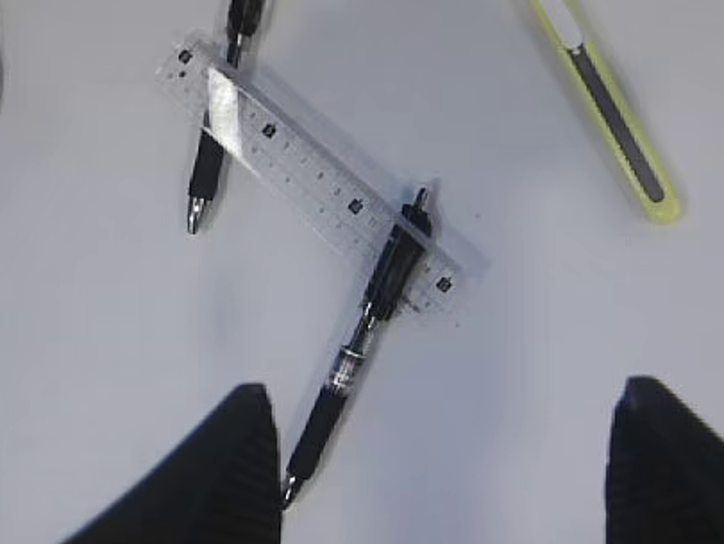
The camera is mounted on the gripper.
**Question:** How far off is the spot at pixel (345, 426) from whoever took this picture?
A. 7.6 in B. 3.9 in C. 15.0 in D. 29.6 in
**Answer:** C

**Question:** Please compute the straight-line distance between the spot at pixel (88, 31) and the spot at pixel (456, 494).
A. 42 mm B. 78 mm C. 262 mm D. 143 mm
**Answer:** C

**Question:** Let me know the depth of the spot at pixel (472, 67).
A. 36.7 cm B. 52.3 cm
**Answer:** A

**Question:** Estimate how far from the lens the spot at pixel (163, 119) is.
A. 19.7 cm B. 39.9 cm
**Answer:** B

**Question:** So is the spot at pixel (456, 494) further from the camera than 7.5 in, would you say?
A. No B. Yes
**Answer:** B

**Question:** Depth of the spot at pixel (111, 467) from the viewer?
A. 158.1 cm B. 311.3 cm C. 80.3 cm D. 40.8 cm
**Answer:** D

